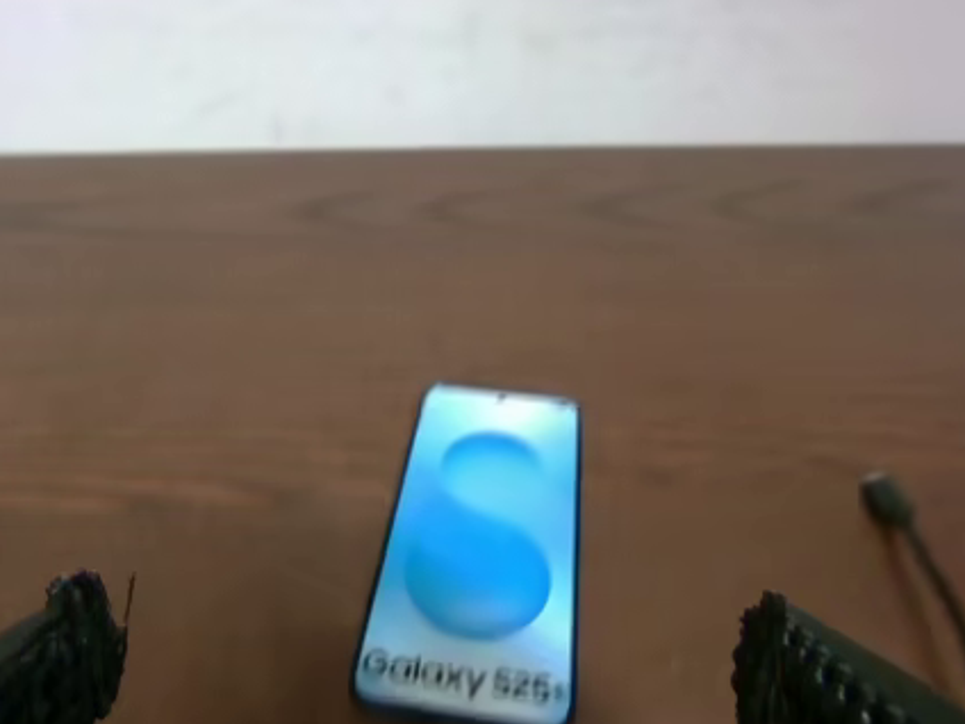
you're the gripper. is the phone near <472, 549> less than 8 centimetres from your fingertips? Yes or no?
No
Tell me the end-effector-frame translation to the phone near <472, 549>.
1.8 centimetres right, 11.1 centimetres down and 15.6 centimetres forward
